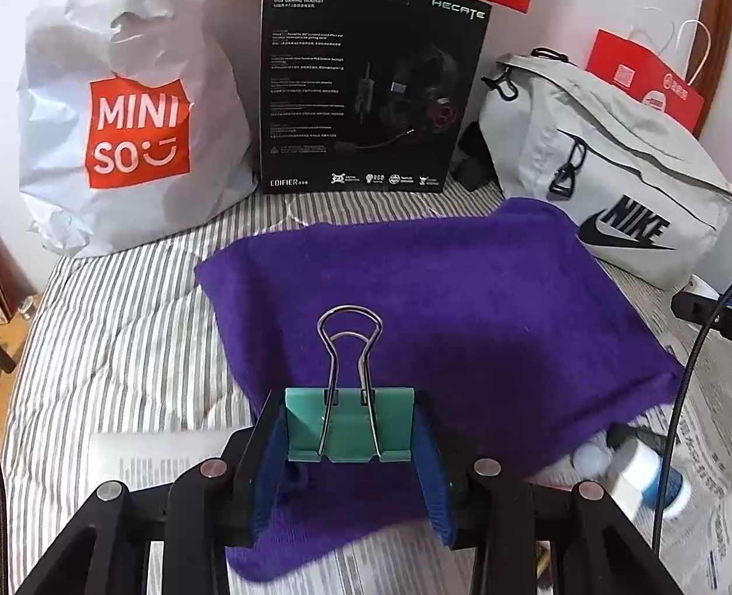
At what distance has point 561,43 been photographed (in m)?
0.354

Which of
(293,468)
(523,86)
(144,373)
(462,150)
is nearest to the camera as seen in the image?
(293,468)

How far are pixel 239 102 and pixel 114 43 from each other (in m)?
0.145

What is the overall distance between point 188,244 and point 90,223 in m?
0.098

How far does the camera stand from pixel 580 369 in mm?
255

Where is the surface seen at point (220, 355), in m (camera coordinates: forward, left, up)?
(0.231, 0.101, -0.040)

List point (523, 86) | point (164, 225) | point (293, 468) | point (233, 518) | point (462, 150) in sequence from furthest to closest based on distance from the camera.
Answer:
point (462, 150)
point (523, 86)
point (164, 225)
point (293, 468)
point (233, 518)

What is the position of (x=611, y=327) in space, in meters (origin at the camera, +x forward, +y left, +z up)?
(0.285, -0.238, -0.027)

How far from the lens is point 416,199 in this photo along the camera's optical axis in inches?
15.56

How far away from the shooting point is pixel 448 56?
28.1cm

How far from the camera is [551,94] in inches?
11.36

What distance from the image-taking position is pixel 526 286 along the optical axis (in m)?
0.312

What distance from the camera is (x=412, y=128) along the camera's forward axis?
338 millimetres

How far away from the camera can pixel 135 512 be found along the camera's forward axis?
58mm

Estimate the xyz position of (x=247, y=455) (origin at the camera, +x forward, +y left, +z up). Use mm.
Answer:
(76, 28, -38)

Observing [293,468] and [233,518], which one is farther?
[293,468]

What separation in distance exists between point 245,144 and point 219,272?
0.150 meters

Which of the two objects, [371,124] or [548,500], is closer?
[548,500]

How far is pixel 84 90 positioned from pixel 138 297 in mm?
177

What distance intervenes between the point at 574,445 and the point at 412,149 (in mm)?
318

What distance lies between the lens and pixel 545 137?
1.027 feet

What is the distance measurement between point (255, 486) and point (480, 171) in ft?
1.477

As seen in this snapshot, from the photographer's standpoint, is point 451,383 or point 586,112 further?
point 586,112
